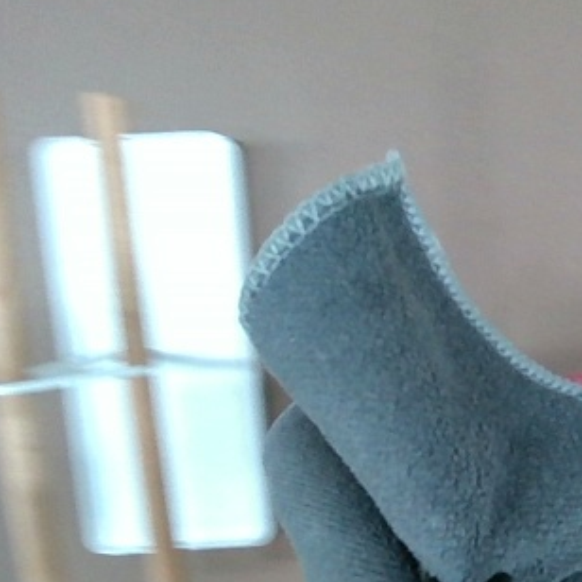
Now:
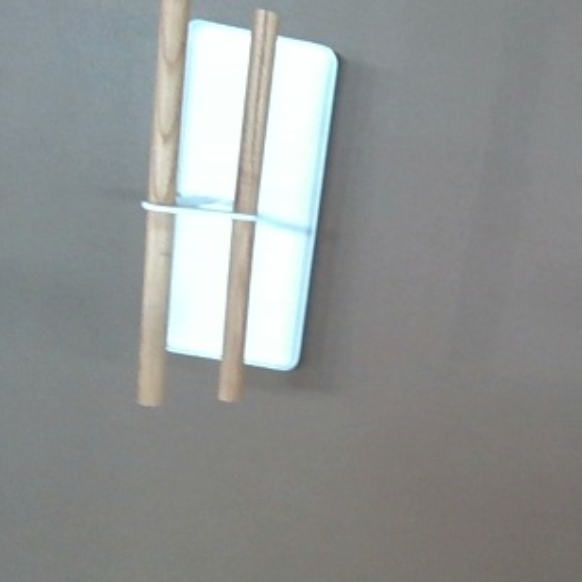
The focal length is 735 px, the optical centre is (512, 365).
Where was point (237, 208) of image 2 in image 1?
[126, 361]
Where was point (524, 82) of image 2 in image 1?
[470, 116]
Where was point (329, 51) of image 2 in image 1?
[222, 139]
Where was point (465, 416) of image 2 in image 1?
hidden
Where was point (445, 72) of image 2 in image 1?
[370, 129]
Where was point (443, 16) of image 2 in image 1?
[351, 62]
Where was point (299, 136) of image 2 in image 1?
[207, 250]
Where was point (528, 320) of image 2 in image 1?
hidden
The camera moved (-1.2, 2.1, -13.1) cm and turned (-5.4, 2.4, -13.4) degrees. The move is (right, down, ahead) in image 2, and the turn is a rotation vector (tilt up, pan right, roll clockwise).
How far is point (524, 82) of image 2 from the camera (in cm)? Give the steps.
In image 1: (470, 116)
Lens distortion: small
With the camera's turn undone = (470, 116) rotated by (5.4, -2.4, 13.4) degrees = (507, 29)
Parallax in y = 29 - 82 = -53 px
Pixels from centre = 29 - 365 = -336 px
Depth = (focal length * move down - pixels from centre * move ahead) / parallax = (735 * 2.1 - (-336) * (-13.1)) / (-53) = (1543.5 - 4401.6) / (-53) = -2858.1 / (-53) = 53.9 cm
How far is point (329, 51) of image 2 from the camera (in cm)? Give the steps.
In image 1: (222, 139)
Lens distortion: small
With the camera's turn undone = (222, 139) rotated by (5.4, -2.4, 13.4) degrees = (246, -13)
Parallax in x = 246 - 329 = -83 px
Pixels from centre = 246 - 512 = -266 px
Depth = (focal length * move right - pixels from centre * move ahead) / parallax = (735 * (-1.2) - (-266) * (-13.1)) / (-83) = (-882 - 3484.6) / (-83) = -4366.6 / (-83) = 52.6 cm
